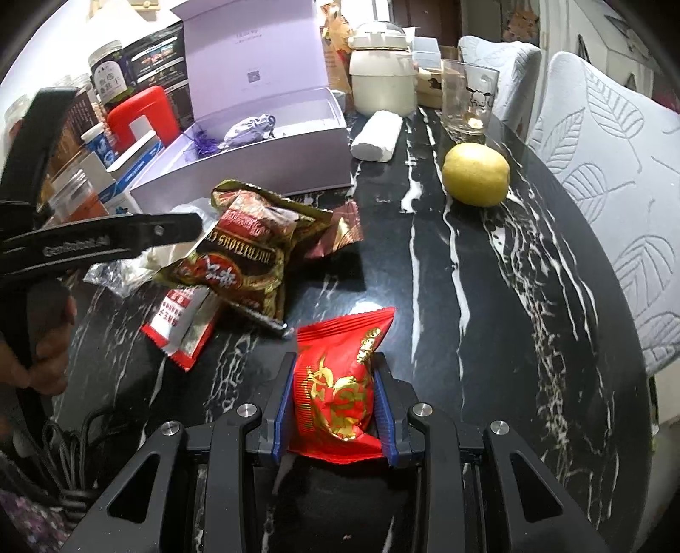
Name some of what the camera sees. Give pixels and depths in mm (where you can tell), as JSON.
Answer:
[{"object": "black marble table", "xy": [489, 319], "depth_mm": 134}, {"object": "yellow fruit", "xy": [476, 175], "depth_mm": 158}, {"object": "red snack packet", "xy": [336, 383], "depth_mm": 93}, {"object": "box", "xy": [264, 158], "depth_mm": 195}, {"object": "brown-gold packet", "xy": [251, 255], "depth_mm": 125}, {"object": "glass", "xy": [468, 98]}]

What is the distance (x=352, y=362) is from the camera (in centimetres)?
9.5

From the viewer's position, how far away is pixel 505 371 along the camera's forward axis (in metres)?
0.115

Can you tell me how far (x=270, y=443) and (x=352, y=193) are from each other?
203mm

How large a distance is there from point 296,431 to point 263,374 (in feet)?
0.149

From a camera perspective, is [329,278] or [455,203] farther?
[455,203]

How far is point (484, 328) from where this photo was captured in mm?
132

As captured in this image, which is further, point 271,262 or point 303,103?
point 303,103

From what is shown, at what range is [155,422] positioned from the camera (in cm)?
11.8

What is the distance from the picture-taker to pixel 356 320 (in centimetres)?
10.9

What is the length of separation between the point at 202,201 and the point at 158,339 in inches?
4.54

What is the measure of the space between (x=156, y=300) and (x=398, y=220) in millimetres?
201

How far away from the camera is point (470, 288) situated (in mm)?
148

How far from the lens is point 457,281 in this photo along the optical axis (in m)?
0.153

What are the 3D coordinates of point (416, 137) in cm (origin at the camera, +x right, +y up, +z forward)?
(10.7, 19.8, 28.7)

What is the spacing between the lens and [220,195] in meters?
0.144

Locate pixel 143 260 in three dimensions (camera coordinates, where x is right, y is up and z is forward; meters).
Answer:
(-0.144, 0.022, 0.158)

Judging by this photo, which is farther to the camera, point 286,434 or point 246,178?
point 246,178
